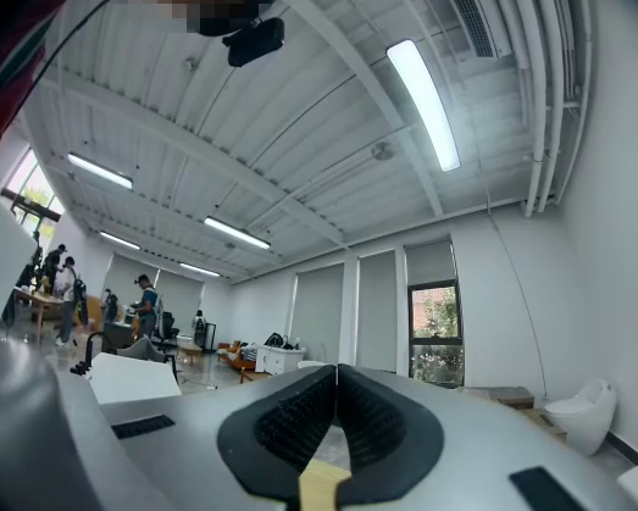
From the viewpoint of this photo, the point at (423, 314) is 2.61 m away.
The point at (473, 228) has a depth from the camera of 2.30 m.
The point at (439, 142) and the point at (189, 143) differ in depth, and the closer of them is the point at (439, 142).
Between the point at (344, 178) and the point at (366, 348), the one closer to the camera is the point at (344, 178).
The estimated distance from the point at (195, 194) to the point at (473, 228) is 4.68 m.
Measured from the camera, the point at (195, 194) is 2.98 m away.
